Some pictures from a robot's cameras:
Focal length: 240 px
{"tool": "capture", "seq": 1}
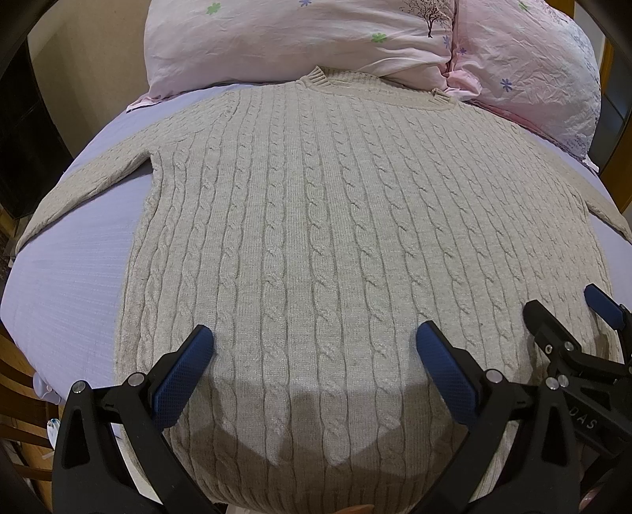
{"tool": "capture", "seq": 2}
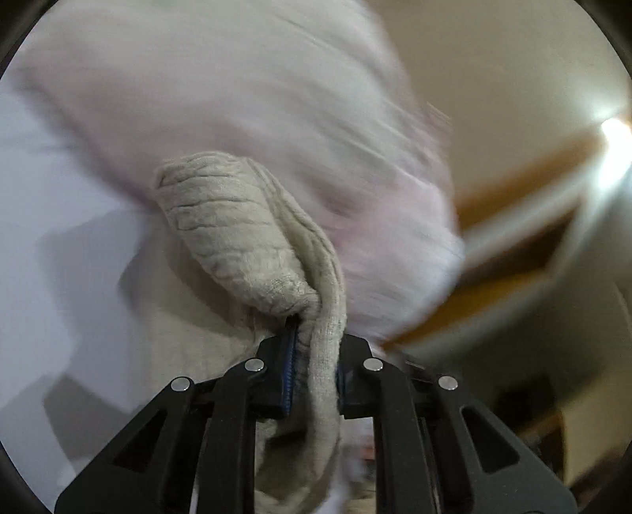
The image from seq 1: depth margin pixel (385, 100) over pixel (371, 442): 153 millimetres.
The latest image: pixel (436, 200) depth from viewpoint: 439 millimetres.
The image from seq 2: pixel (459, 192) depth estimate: 497 millimetres.
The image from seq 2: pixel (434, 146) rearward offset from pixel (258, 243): 296 millimetres.
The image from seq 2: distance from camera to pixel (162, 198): 112 millimetres.
